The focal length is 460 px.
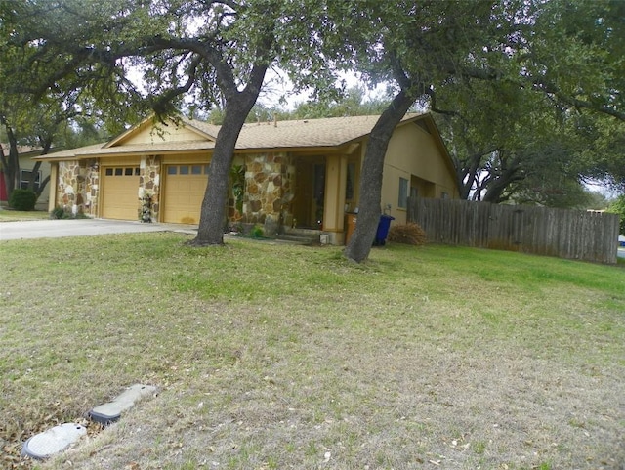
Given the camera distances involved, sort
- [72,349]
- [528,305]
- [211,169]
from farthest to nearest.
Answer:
[211,169] > [528,305] > [72,349]

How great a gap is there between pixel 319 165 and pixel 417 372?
38.4 feet

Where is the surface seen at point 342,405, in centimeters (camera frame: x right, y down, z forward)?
(21, 118, 317)

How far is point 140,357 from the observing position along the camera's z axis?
3.86 metres

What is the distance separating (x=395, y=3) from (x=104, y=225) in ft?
37.1

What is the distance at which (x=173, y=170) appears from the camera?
1581 centimetres

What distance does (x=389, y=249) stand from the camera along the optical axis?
12.7m

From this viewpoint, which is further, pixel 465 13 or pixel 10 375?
pixel 465 13

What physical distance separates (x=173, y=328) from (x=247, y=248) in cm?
563

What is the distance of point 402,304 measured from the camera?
6320mm

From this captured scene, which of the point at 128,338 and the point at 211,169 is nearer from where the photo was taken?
the point at 128,338

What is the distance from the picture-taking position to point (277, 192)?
13.0 m

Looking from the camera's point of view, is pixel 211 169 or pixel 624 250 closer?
pixel 211 169

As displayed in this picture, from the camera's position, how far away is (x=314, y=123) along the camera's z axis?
54.3 feet

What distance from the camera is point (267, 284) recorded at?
22.4 feet

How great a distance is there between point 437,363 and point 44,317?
12.9 feet

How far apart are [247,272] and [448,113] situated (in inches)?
299

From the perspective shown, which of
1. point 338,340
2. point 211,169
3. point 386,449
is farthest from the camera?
point 211,169

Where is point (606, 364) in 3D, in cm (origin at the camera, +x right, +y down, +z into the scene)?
(282, 124, 439)

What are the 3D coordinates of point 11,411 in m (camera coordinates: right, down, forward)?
(-1.95, 1.14, 2.97)

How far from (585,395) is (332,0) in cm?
551

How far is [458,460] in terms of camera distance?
259 cm

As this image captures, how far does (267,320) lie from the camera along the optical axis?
511 cm
